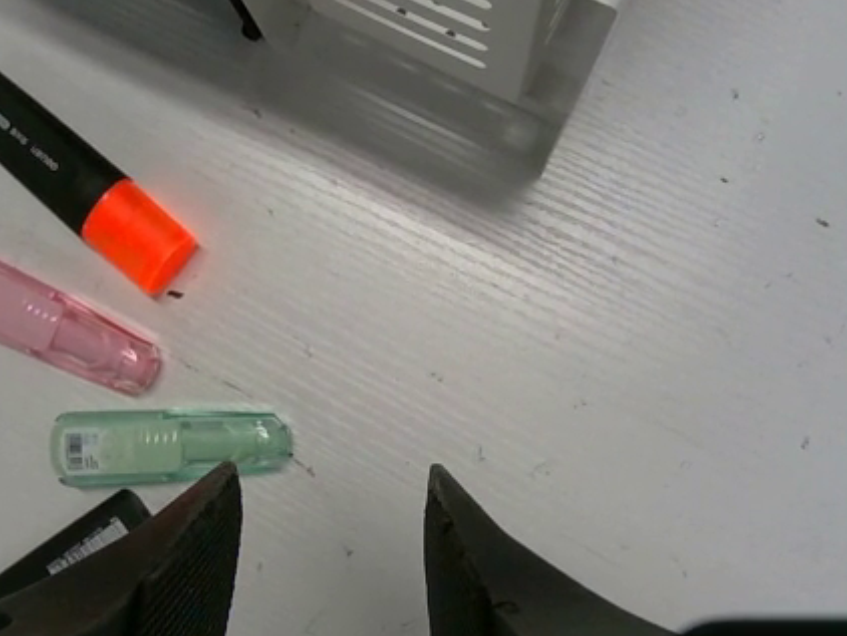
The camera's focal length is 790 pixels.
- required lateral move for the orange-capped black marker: left
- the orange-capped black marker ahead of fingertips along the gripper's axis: 14.0 centimetres
